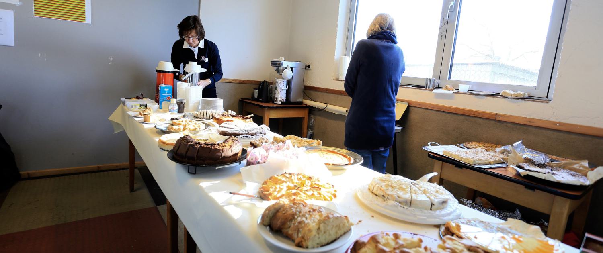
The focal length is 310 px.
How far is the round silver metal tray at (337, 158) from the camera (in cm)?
132.0
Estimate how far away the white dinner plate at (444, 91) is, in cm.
240.3
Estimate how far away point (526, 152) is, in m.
1.652
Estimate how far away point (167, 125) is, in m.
1.665
